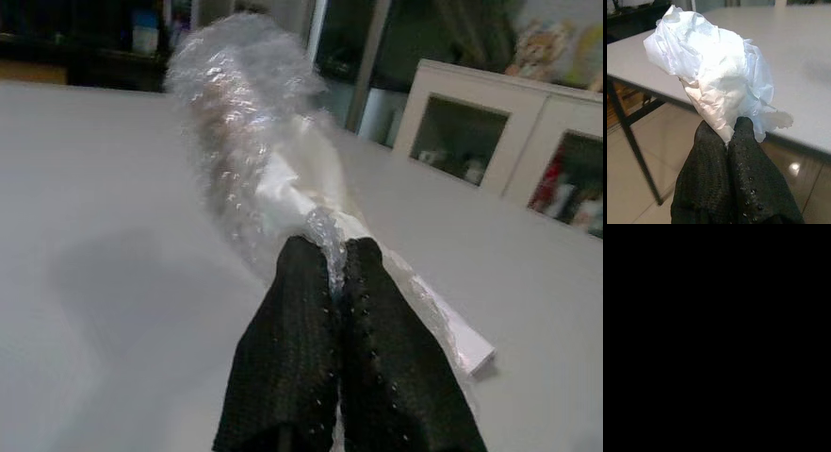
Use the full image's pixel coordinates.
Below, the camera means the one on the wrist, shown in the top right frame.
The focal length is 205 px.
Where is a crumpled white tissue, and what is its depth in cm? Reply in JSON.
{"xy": [713, 77], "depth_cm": 8.3}
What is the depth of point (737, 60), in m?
0.086
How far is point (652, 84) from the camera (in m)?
0.308
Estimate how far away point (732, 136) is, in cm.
8.1
